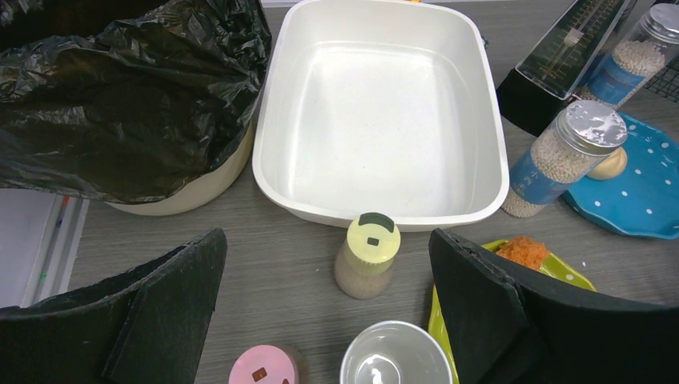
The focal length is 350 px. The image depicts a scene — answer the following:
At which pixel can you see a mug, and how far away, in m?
(394, 355), 0.325 m

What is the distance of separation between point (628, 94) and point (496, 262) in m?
0.523

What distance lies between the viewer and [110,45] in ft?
0.656

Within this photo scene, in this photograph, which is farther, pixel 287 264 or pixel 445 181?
pixel 445 181

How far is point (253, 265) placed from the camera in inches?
15.30

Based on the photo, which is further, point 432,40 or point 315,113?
point 432,40

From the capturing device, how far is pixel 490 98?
1.371 feet

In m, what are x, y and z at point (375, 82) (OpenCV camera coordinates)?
(0.056, -0.169, 0.530)

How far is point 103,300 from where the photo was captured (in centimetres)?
7.3

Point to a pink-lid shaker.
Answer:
(259, 369)

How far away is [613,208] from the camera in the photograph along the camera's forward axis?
433 mm

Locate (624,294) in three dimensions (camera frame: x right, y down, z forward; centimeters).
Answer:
(32.4, 11.6, 38.9)

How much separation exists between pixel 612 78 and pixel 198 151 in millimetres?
525

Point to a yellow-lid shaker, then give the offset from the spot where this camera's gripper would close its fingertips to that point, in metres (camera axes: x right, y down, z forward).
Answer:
(367,256), offset (0.027, 0.035, 0.139)

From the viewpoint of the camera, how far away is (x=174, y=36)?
0.721 ft

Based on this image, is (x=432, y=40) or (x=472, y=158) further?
(x=432, y=40)

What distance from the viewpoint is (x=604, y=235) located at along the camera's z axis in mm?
424

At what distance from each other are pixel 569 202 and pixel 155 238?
19.87 inches

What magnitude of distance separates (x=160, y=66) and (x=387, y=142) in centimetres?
31.1

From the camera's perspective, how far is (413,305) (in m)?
0.374
